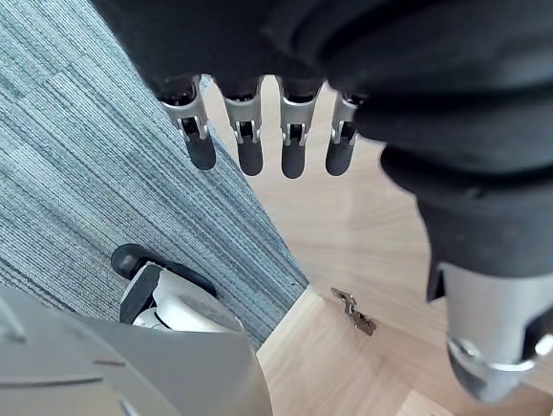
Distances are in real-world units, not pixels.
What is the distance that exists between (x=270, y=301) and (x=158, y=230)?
0.263 meters

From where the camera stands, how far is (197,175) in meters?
0.546

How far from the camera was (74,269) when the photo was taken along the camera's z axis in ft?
1.546

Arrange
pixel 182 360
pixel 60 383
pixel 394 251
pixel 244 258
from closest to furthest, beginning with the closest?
pixel 60 383 < pixel 182 360 < pixel 394 251 < pixel 244 258

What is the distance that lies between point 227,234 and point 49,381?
1.543ft

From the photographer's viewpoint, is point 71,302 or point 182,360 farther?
point 71,302

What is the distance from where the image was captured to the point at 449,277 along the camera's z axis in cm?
5.4

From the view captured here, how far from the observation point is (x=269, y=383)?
0.521 metres

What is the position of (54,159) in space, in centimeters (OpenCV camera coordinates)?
(-34.4, -7.5, 46.7)

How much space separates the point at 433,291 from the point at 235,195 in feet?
1.719

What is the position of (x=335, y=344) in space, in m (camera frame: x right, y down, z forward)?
(0.121, 0.278, 0.572)

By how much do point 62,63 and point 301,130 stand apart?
50.6cm

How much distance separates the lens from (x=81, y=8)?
483 mm

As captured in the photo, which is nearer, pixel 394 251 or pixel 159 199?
pixel 394 251

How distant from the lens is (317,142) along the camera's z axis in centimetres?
28.9

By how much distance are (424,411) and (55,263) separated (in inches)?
30.09

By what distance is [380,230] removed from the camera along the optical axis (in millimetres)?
285

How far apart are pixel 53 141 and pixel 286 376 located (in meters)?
0.560

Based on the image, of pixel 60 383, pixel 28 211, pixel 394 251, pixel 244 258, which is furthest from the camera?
pixel 244 258

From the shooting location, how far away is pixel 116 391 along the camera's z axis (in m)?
0.104

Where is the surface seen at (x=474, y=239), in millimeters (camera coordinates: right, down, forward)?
(32, 5, 45)

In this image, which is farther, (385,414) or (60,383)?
(385,414)

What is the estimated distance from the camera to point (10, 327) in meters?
0.102
